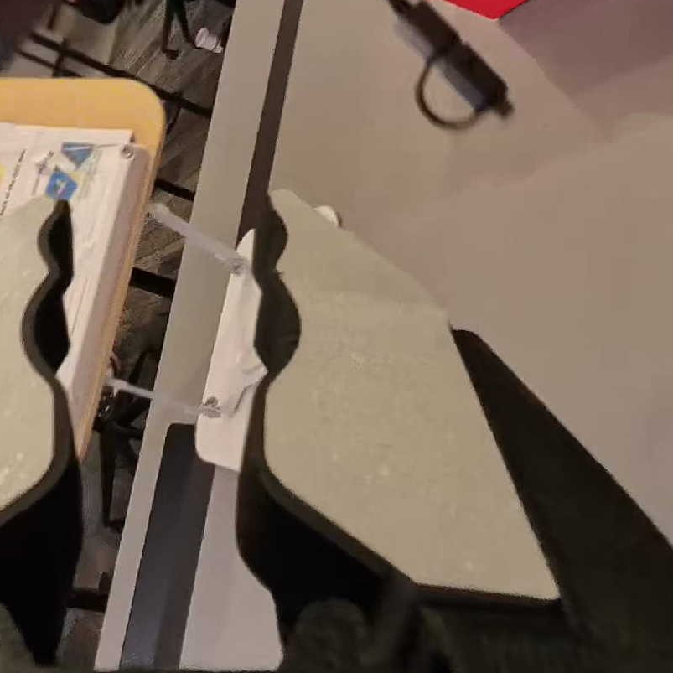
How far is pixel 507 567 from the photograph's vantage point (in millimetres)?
72

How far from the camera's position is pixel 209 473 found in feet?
2.04

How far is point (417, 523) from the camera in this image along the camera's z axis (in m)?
0.07

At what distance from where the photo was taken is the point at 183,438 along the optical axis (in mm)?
680

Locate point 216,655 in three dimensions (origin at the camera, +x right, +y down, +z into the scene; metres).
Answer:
(-0.099, 0.242, 0.541)

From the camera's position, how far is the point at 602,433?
35.0cm

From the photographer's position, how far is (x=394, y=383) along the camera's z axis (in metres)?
0.09

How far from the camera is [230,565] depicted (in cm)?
55.5

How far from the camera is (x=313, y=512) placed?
2.84 inches

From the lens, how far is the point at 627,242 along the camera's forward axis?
1.188 ft

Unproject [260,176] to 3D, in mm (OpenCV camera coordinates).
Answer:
(-83, -167, 692)
